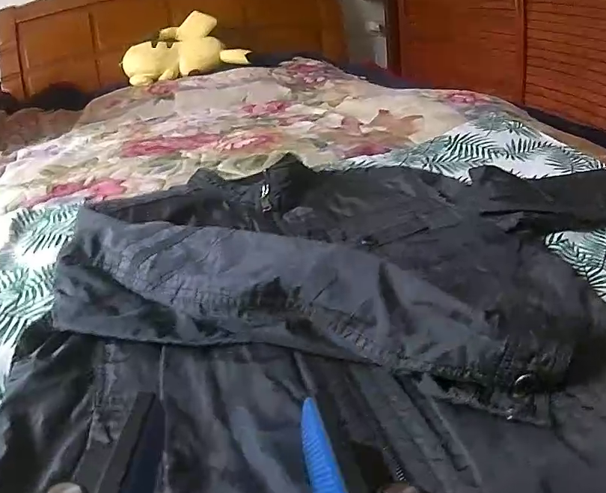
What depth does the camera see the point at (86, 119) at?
About 1.355 m from the camera.
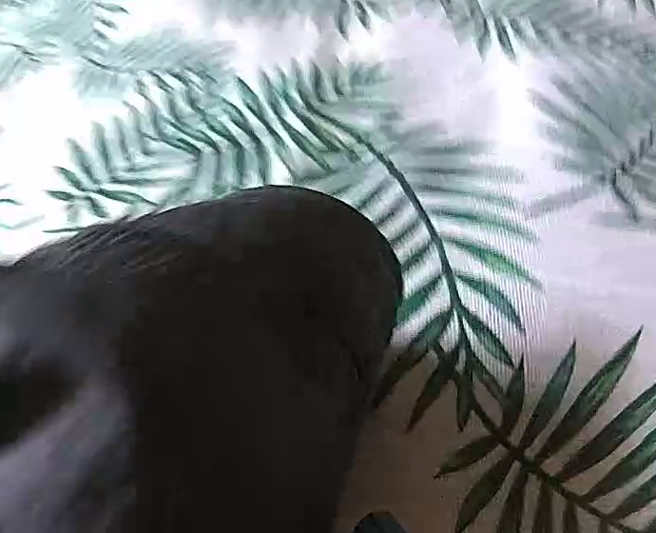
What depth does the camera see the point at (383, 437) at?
About 0.140 m from the camera.
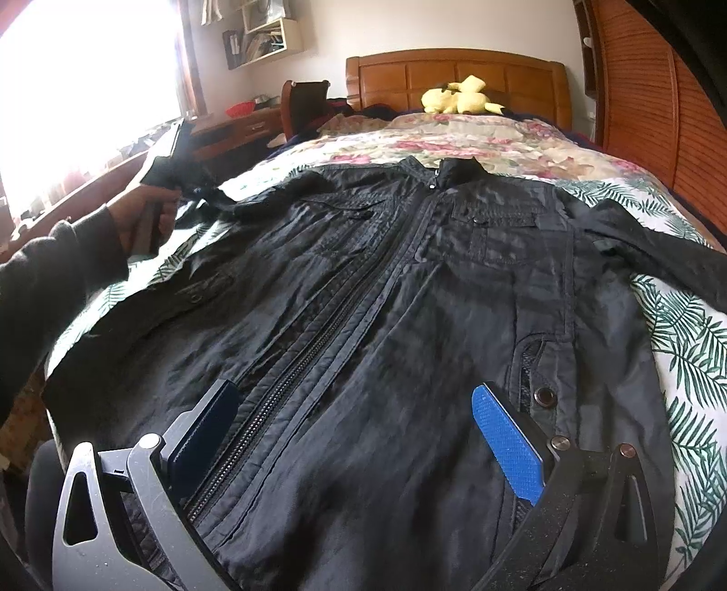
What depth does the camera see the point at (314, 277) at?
About 0.256 m from the camera.
